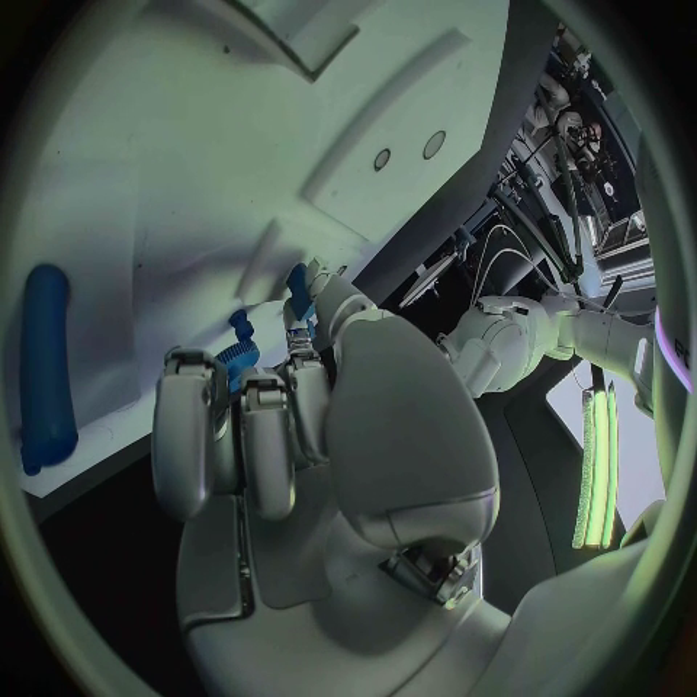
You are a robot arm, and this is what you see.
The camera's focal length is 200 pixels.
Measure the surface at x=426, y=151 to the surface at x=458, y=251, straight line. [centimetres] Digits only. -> 144.3
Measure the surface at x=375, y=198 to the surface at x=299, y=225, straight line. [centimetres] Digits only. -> 5.5
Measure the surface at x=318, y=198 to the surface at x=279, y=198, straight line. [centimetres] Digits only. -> 2.0
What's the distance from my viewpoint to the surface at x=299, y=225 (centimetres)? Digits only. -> 10.2
